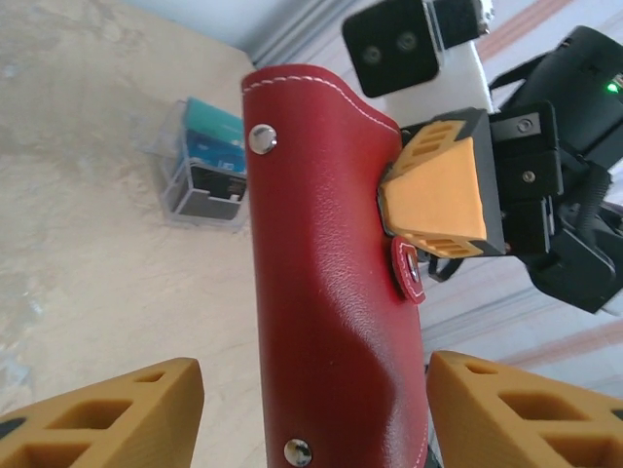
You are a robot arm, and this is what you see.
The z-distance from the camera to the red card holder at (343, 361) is 4in.
